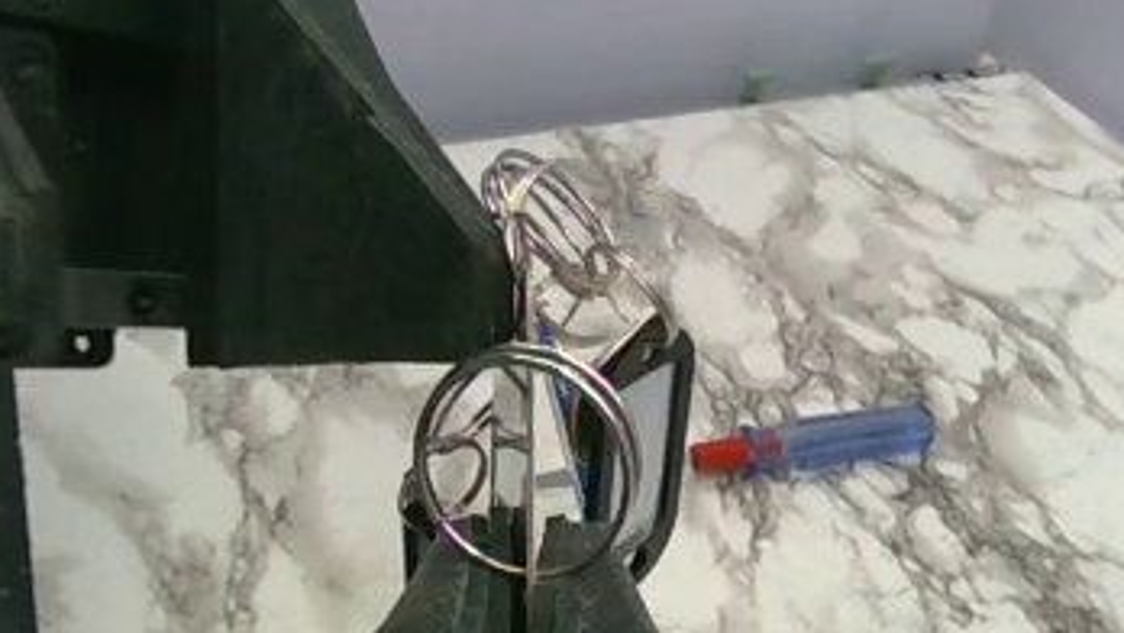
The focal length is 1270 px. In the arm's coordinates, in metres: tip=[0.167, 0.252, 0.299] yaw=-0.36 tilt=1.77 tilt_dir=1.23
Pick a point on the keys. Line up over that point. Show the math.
Keys: at (557, 427)
Where the gripper would land: (541, 553)
Error right in the picture ≈ 0.002 m
Error up in the picture ≈ 0.009 m
Picture right, in the arm's axes = (cos(yaw), sin(yaw)) = (cos(-0.36), sin(-0.36)) = (0.936, -0.352)
Picture up, in the arm's axes = (-sin(yaw), cos(yaw)) = (0.352, 0.936)
Move = error right × picture right + error up × picture up = 0.002 × (0.936, -0.352) + 0.009 × (0.352, 0.936) = (0.005, 0.008) m
New position = tip + move = (0.167, 0.252) + (0.005, 0.008) = (0.172, 0.260) m
Distance to move = √(0.005² + 0.008²) = 0.009 m
Already lined up (within 0.02 m)? 0.009 < 0.02, so yes
